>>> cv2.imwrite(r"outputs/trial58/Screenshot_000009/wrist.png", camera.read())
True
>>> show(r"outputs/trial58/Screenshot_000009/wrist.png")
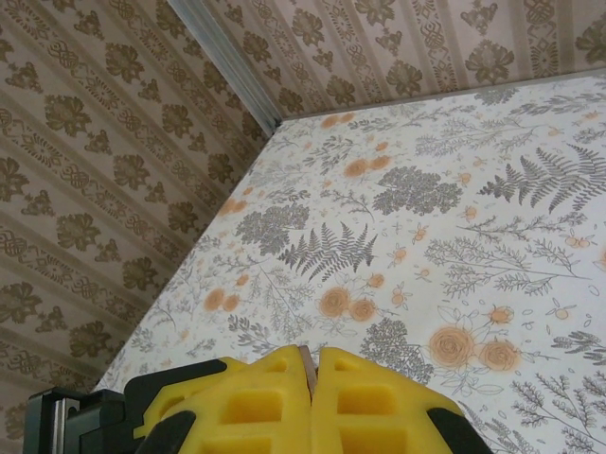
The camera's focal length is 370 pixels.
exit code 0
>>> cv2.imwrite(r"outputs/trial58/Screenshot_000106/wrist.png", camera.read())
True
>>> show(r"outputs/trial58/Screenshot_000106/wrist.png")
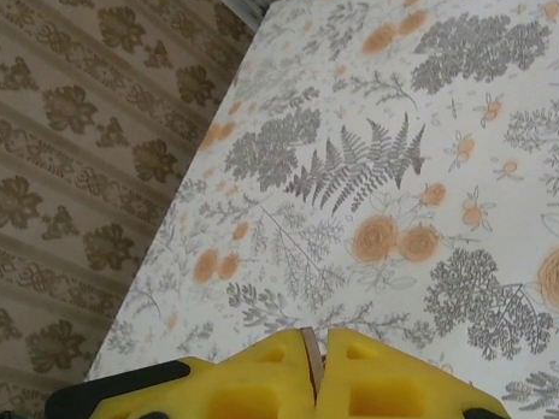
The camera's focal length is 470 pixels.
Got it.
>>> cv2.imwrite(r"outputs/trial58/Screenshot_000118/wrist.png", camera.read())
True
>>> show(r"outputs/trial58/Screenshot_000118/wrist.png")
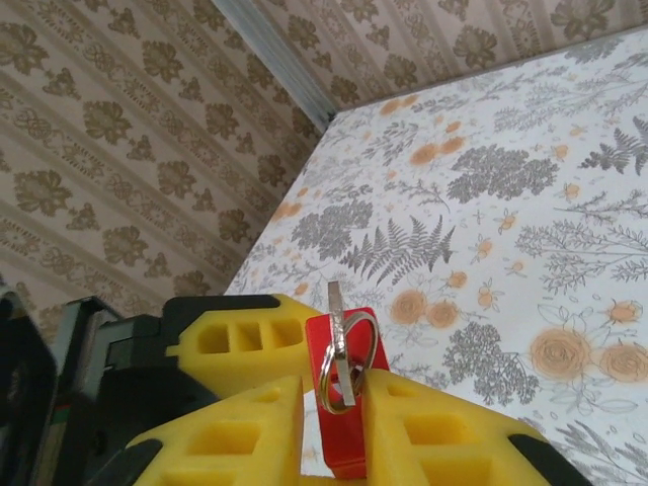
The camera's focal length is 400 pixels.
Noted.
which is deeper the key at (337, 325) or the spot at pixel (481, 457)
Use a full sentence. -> Depth comparison of the key at (337, 325) and the spot at pixel (481, 457): the farther is the key at (337, 325).
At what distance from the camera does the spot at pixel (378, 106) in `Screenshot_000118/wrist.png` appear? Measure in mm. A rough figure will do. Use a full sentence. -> Seen from the camera, the spot at pixel (378, 106) in `Screenshot_000118/wrist.png` lies at a depth of 719mm.
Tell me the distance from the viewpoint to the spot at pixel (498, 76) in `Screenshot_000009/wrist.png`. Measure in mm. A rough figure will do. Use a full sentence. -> The photo places the spot at pixel (498, 76) in `Screenshot_000009/wrist.png` at a depth of 564mm.
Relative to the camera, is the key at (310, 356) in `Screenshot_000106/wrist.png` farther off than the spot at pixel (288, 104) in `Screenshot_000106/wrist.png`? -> No
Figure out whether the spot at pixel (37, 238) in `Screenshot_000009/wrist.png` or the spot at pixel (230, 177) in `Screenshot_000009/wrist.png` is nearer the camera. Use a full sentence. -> In the comparison between the spot at pixel (230, 177) in `Screenshot_000009/wrist.png` and the spot at pixel (37, 238) in `Screenshot_000009/wrist.png`, the closer to the camera is the spot at pixel (37, 238) in `Screenshot_000009/wrist.png`.
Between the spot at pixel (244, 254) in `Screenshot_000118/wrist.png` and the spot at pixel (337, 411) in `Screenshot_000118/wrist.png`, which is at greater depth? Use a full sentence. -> As for the spot at pixel (244, 254) in `Screenshot_000118/wrist.png` and the spot at pixel (337, 411) in `Screenshot_000118/wrist.png`, the farther away is the spot at pixel (244, 254) in `Screenshot_000118/wrist.png`.
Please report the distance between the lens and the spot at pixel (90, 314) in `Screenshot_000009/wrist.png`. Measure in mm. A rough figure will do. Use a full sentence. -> The distance from the camera to the spot at pixel (90, 314) in `Screenshot_000009/wrist.png` is 655mm.
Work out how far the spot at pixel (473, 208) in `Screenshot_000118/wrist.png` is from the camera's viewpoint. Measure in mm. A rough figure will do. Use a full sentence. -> The estimated depth of the spot at pixel (473, 208) in `Screenshot_000118/wrist.png` from the camera is 437mm.
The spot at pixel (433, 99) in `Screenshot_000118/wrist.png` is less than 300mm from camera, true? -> No
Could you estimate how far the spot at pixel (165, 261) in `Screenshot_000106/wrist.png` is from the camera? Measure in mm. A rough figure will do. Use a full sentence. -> The z-distance from the camera to the spot at pixel (165, 261) in `Screenshot_000106/wrist.png` is 582mm.
